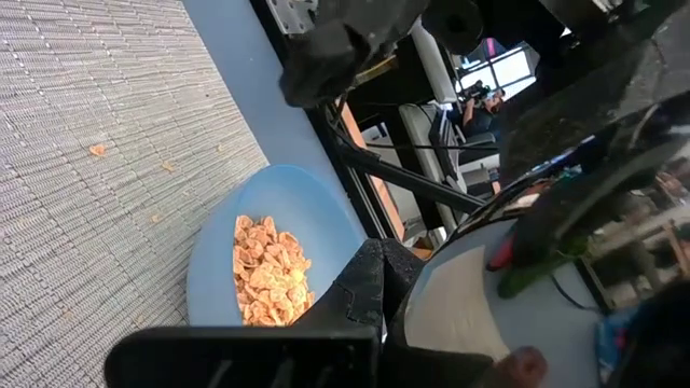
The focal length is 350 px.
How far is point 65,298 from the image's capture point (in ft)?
0.530

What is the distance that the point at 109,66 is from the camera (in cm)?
22.1

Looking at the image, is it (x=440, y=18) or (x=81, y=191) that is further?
(x=81, y=191)

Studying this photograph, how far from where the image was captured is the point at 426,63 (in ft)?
2.317

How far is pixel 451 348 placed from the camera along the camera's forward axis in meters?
0.053

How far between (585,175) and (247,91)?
0.338 m

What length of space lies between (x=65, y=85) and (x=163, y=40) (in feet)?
0.325

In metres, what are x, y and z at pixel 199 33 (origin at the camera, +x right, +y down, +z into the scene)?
(-0.133, -0.148, 0.313)

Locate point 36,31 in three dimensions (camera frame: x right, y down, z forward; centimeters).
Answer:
(-17.0, -9.1, 18.9)

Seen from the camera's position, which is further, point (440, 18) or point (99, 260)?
point (99, 260)

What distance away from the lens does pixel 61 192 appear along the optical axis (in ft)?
0.573

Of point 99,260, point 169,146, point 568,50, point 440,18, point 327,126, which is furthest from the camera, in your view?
point 327,126

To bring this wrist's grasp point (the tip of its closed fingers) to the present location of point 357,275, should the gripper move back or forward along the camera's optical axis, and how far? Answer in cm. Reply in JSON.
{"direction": "back", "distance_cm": 3.1}

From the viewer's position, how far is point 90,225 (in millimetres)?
181

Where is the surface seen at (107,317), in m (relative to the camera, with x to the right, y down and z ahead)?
(-0.121, 0.061, 0.174)

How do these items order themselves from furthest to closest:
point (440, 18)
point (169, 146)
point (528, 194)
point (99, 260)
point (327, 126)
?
point (327, 126), point (169, 146), point (99, 260), point (440, 18), point (528, 194)

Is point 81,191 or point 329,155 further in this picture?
point 329,155

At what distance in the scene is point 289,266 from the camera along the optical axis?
10.30 inches

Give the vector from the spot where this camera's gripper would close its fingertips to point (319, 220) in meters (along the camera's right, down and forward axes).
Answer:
(-0.035, 0.001, 0.198)

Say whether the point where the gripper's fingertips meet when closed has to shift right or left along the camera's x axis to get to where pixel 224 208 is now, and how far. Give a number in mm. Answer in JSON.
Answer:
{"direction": "left", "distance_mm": 83}

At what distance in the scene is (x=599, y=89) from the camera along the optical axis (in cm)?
7.9

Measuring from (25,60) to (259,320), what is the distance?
190 mm

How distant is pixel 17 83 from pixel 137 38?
96mm

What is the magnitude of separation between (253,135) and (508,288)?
1.020ft

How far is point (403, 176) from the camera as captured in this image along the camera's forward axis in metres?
0.468

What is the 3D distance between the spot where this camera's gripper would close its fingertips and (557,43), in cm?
9.0

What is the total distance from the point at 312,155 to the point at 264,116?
8.6cm
